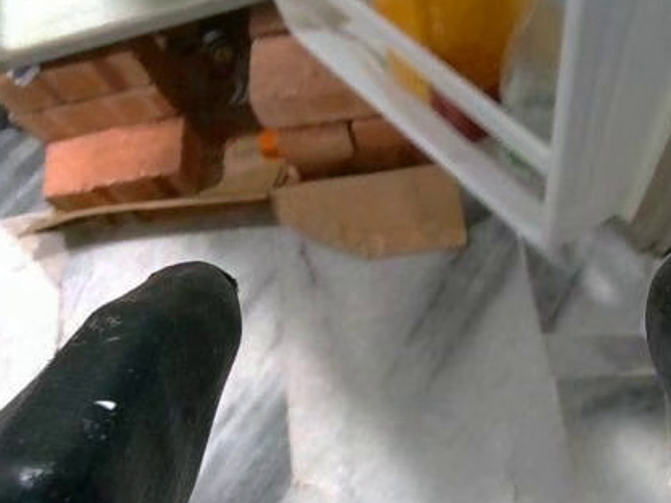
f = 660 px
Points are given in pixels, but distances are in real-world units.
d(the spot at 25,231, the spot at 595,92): 892 millimetres.
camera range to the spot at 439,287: 760 millimetres.
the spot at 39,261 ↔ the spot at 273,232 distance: 341 millimetres.
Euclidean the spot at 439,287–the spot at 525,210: 351 millimetres.
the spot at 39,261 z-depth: 941 millimetres.
